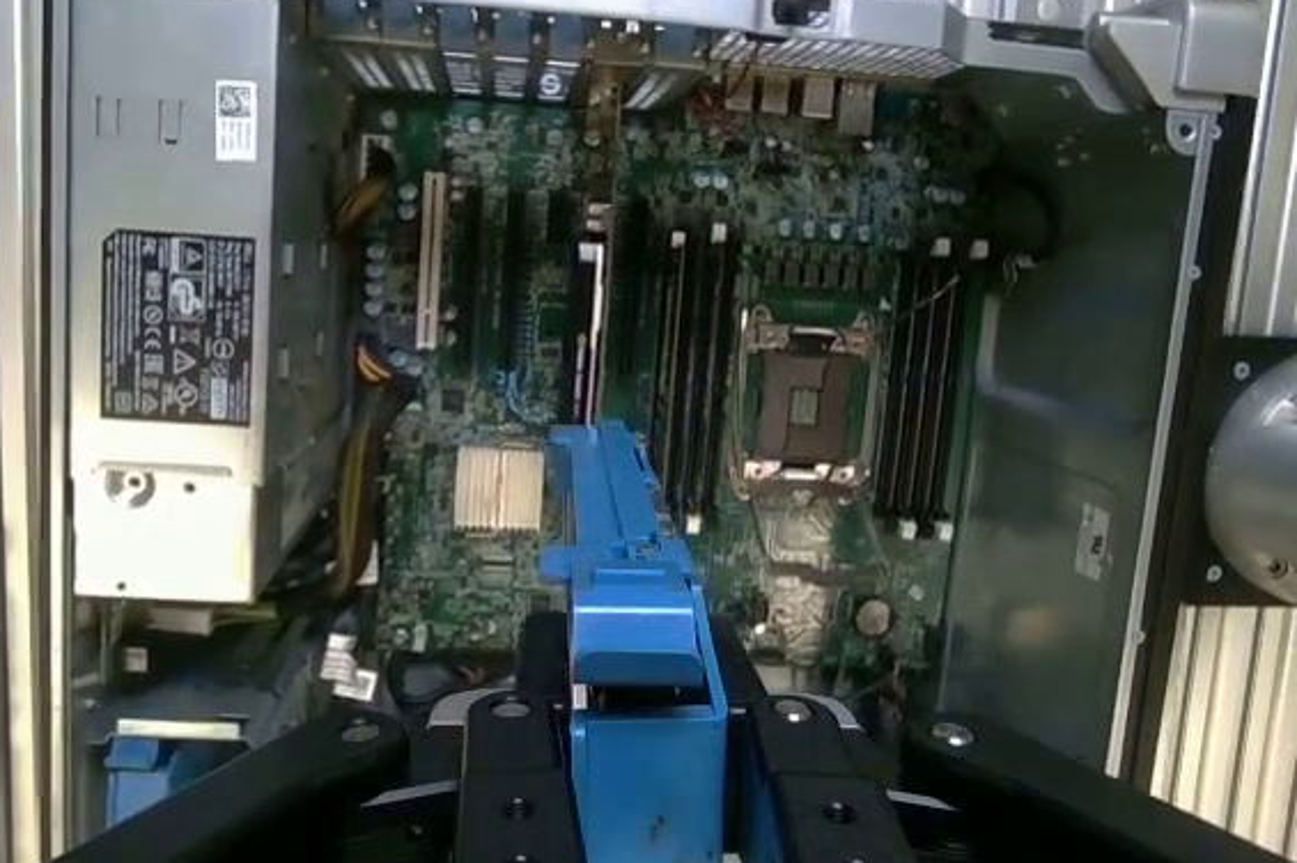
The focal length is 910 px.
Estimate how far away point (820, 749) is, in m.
0.10
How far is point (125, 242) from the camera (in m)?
0.30
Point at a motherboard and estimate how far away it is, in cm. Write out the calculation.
Location: (749, 281)
Opposite edges: (368, 353), (963, 394)
Size in pixels = √((963 - 368)² + (394 - 353)²) = 596 px
True size ≈ 31.0 cm
Depth = focal length × true size / size in pixels = 910 × 31.0 / 596 = 47.3 cm
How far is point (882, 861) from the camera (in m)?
0.08
